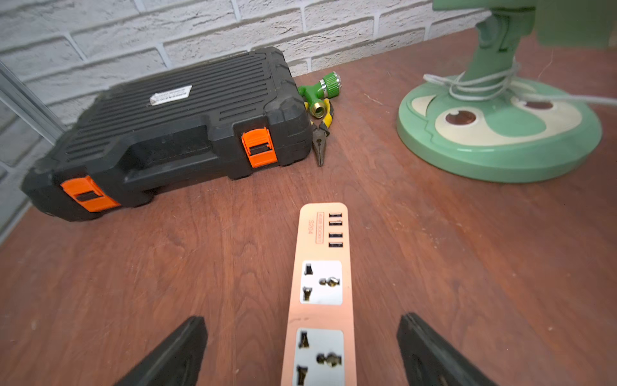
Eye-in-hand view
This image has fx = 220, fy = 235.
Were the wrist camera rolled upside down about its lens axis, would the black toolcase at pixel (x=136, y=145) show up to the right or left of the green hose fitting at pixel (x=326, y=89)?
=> Right.
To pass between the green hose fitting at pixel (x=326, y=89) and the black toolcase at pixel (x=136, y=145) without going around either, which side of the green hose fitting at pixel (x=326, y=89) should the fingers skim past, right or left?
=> Left.
